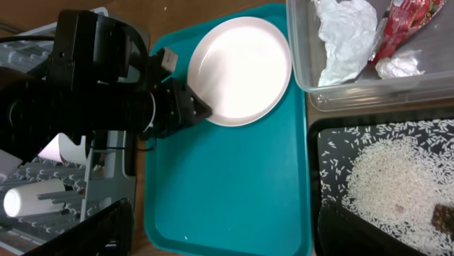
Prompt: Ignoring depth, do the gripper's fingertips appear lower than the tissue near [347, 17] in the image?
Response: Yes

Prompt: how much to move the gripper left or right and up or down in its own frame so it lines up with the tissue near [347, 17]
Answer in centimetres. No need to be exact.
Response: 16 cm right, 8 cm up

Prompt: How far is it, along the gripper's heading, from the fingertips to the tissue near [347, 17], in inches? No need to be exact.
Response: About 10 in

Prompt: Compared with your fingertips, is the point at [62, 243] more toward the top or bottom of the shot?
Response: Bottom

